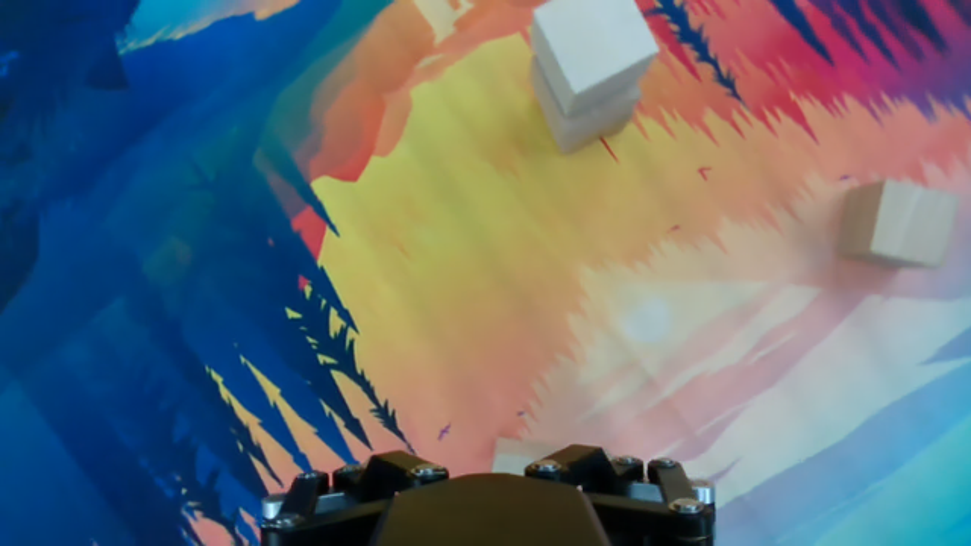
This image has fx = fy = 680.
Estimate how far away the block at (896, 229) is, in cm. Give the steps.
Actual size ≈ 3.2 cm
Opposite edges: (890, 264), (906, 184)
Apparent size = √((906 - 890)² + (264 - 184)²) = 82 px
Distance from the camera = focal length × actual size / apparent size = 680 × 3.2 / 82 = 26.5 cm
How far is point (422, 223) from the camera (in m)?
0.306
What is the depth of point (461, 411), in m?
0.304
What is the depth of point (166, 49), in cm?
30.8
